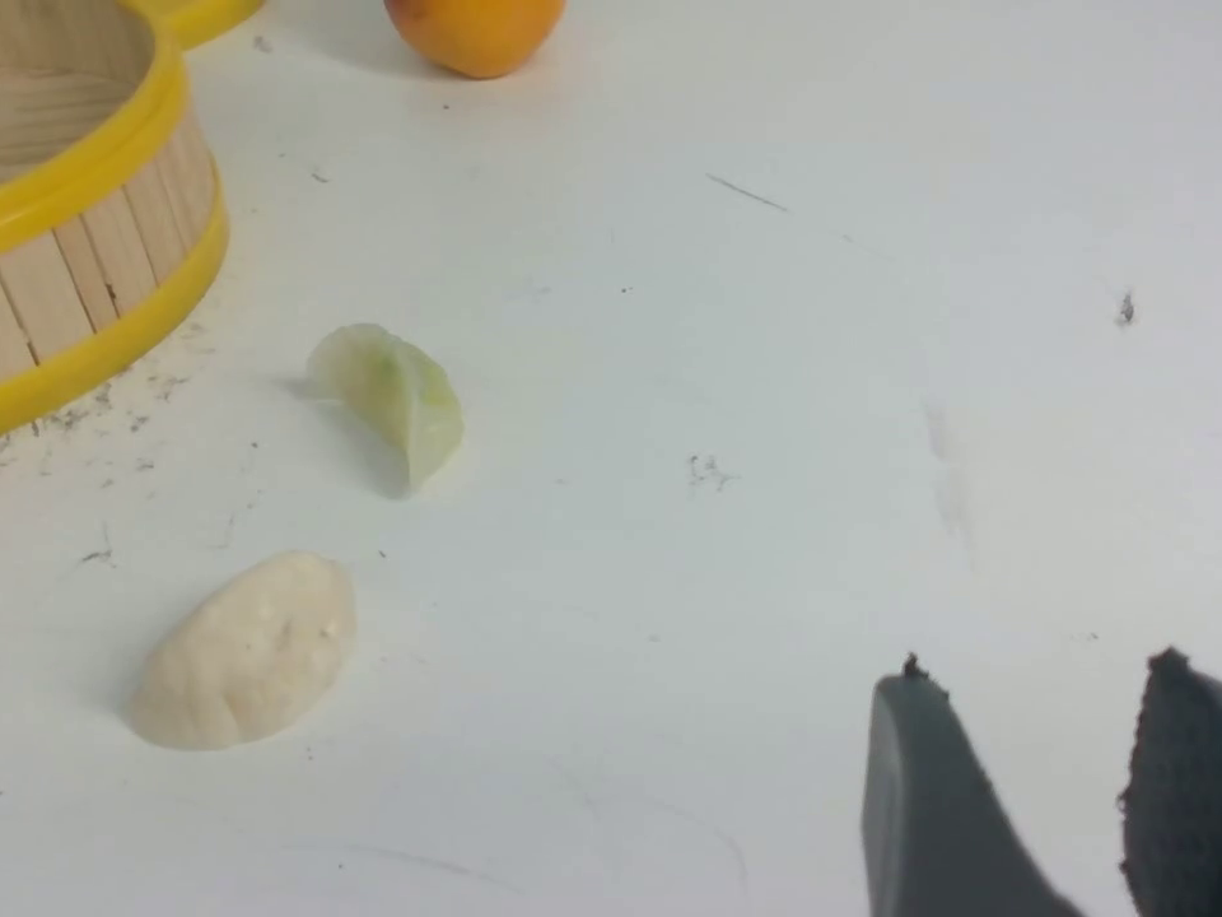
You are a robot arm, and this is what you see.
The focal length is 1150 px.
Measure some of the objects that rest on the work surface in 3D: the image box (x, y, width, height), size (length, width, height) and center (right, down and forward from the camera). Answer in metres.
beige potato: [129, 553, 227, 197]; [0.054, 0.026, 0.025]; [-0.079, 0.045, 0.258] m

